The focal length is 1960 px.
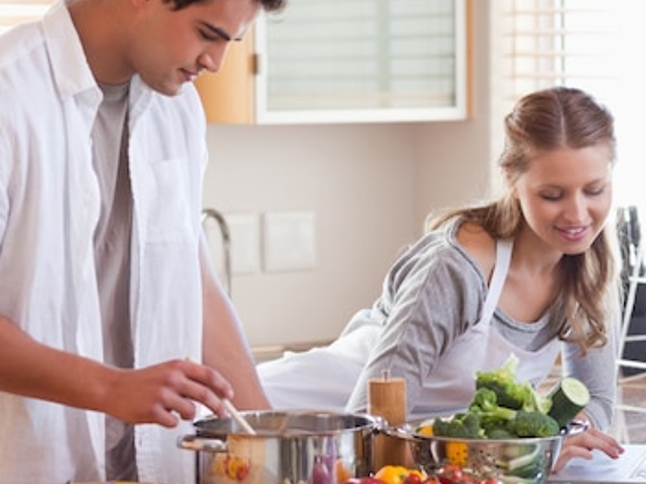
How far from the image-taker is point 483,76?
169 inches

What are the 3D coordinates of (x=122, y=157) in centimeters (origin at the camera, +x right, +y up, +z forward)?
(-27, 11, 263)

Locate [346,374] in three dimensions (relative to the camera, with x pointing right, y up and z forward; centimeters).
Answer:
(4, -22, 330)

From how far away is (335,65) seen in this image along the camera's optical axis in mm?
4056

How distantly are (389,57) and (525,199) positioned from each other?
1.30m

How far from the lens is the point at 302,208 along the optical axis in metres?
4.42

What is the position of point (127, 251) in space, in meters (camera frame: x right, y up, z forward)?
(-0.26, -0.01, 2.62)

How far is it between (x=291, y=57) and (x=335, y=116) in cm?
16

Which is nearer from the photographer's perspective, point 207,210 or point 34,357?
point 34,357

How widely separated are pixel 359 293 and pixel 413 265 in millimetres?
1534

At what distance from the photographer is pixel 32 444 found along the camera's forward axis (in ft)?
8.09

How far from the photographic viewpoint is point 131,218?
8.57 ft

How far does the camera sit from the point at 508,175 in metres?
2.93

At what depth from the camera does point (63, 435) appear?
8.17ft

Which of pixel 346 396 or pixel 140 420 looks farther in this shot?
pixel 346 396

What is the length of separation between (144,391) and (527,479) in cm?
50

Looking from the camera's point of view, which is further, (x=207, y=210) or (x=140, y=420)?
(x=207, y=210)

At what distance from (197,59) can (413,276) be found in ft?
2.10

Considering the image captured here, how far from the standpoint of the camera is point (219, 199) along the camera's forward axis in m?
4.29

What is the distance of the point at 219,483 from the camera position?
2295 mm

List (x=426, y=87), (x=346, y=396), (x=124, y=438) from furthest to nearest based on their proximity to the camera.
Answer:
(x=426, y=87) > (x=346, y=396) > (x=124, y=438)

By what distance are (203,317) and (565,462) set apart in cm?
54

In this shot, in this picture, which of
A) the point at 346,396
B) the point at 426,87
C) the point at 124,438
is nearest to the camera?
the point at 124,438
